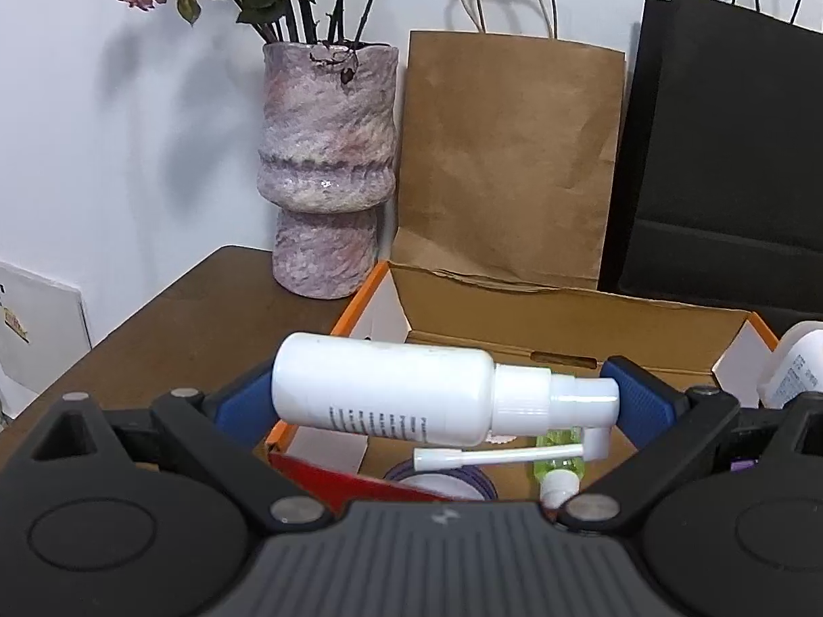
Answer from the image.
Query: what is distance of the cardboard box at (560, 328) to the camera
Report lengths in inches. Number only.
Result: 16.3
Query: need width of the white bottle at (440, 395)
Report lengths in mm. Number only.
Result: 26
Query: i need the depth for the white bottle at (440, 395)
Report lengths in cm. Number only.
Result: 12.2
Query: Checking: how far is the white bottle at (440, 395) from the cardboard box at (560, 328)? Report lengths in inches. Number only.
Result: 12.2
